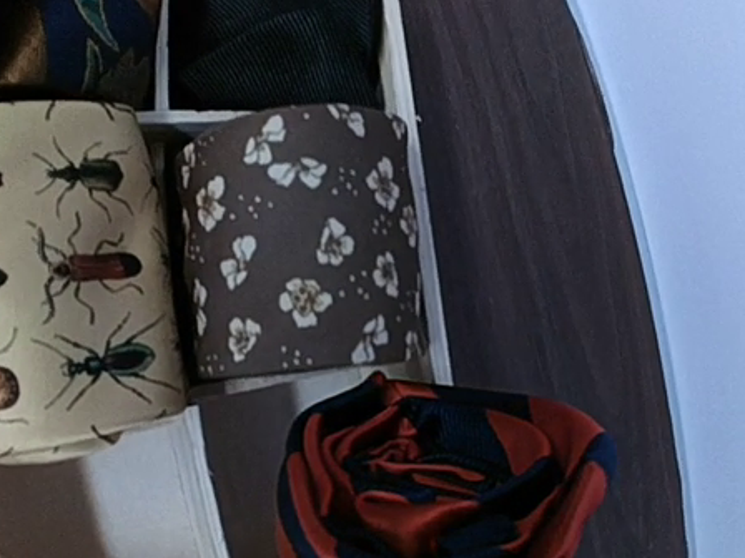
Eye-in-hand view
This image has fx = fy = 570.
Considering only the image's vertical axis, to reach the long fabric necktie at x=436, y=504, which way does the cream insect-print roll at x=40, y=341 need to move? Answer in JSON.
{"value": "down"}
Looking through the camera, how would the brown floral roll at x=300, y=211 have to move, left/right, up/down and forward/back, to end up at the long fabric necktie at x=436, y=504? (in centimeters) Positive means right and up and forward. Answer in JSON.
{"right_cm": 3.0, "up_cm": -5.6, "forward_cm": -3.1}
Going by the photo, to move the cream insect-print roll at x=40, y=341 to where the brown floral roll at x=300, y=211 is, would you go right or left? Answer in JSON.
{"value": "right"}
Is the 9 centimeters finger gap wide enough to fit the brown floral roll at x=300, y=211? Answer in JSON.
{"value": true}
